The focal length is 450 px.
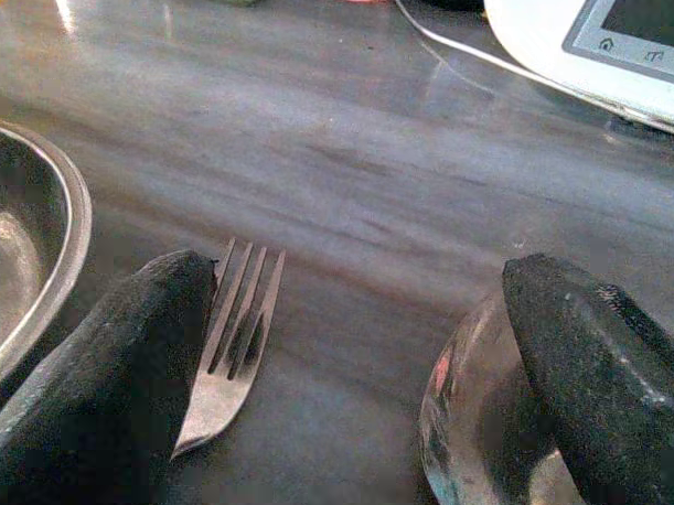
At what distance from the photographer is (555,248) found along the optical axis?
0.175 m

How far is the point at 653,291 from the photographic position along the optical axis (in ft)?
0.531

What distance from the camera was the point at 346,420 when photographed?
0.381 ft

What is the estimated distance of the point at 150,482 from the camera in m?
0.069

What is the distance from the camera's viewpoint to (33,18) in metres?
0.334

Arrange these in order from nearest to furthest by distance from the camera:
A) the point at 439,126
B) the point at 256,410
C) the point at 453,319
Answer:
the point at 256,410 < the point at 453,319 < the point at 439,126

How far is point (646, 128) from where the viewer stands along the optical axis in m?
0.261

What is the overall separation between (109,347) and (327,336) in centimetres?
7.8

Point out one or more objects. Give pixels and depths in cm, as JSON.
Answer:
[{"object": "spoon bowl", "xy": [475, 443], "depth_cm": 11.0}, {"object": "fork tines", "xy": [238, 323], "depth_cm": 13.5}]

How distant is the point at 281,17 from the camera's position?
0.384 m

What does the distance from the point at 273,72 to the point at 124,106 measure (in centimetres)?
9.6

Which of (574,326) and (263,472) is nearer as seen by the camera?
(574,326)

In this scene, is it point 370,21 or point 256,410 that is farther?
point 370,21

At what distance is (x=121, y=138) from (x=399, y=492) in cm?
19.5

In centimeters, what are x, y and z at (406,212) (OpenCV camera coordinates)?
(2.9, -1.7, 18.6)

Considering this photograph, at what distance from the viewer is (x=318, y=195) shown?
19.0 cm

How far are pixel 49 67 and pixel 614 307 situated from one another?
0.316 metres

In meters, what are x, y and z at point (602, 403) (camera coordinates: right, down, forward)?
(0.039, 0.022, 0.065)
